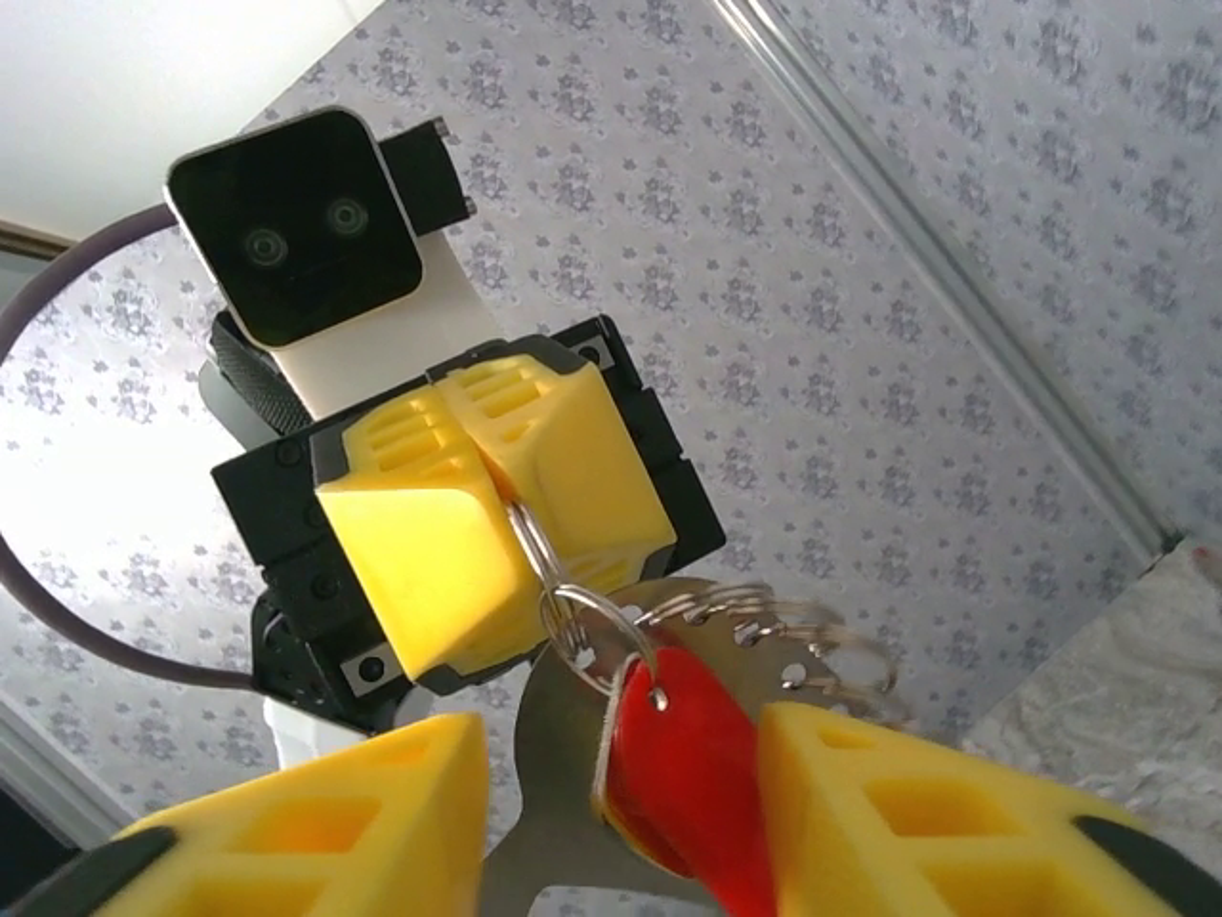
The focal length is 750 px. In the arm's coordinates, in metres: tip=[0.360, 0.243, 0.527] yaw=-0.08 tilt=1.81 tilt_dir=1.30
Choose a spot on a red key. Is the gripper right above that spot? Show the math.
Red key: at (686, 767)
Where the gripper would land: (651, 775)
Error right in the image ≈ 0.004 m
Error up in the image ≈ 0.000 m
Image right, in the arm's axes = (cos(yaw), sin(yaw)) = (cos(-0.08), sin(-0.08)) = (0.997, -0.080)
Image up, in the arm's axes = (-sin(yaw), cos(yaw)) = (0.080, 0.997)
Move = error right × image right + error up × image up = 0.004 × (0.997, -0.080) + 0.000 × (0.080, 0.997) = (0.004, 0.000) m
New position = tip + move = (0.360, 0.243) + (0.004, 0.000) = (0.364, 0.243) m
Distance to move = √(0.004² + 0.000²) = 0.004 m
Lined up (within 0.02 m)? 0.004 < 0.02, so yes
